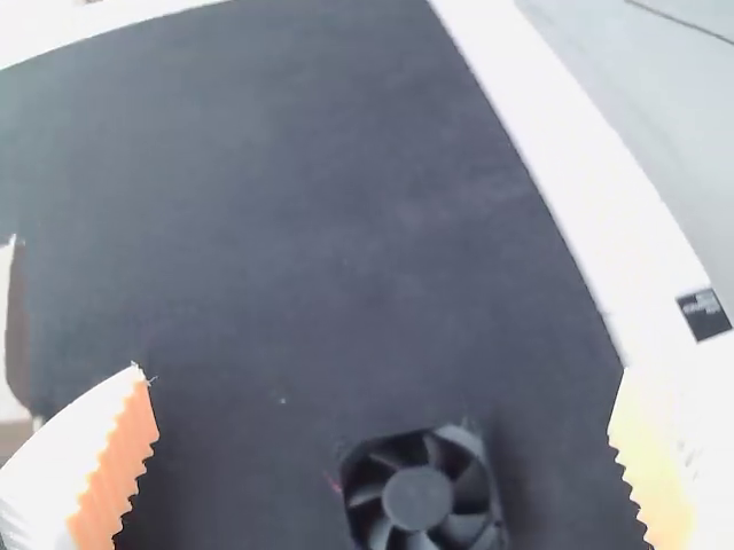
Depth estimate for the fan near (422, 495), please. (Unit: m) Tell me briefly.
In this image, the depth of the fan near (422, 495) is roughly 0.363 m.
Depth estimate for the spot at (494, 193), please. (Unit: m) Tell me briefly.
In this image, the depth of the spot at (494, 193) is roughly 0.549 m.
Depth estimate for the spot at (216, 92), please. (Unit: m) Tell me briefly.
In this image, the depth of the spot at (216, 92) is roughly 0.662 m.
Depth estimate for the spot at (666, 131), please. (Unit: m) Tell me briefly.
In this image, the depth of the spot at (666, 131) is roughly 0.618 m.
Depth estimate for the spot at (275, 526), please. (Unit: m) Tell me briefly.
In this image, the depth of the spot at (275, 526) is roughly 0.383 m.
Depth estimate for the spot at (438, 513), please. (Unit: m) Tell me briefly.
In this image, the depth of the spot at (438, 513) is roughly 0.355 m.
